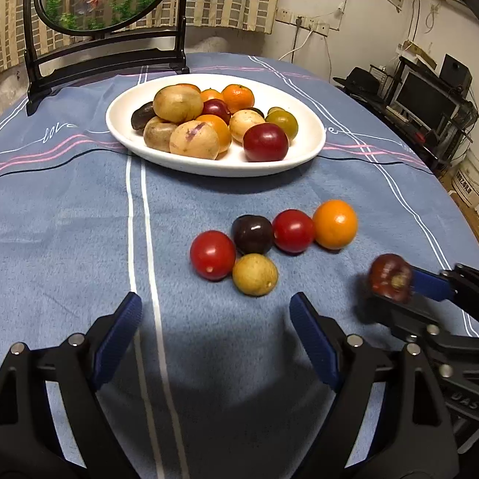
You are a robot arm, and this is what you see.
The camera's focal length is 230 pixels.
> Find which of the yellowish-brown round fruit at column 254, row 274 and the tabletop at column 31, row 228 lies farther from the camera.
the tabletop
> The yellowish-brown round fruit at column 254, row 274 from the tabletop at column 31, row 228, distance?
0.183 m
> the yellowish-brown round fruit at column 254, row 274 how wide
0.027 m
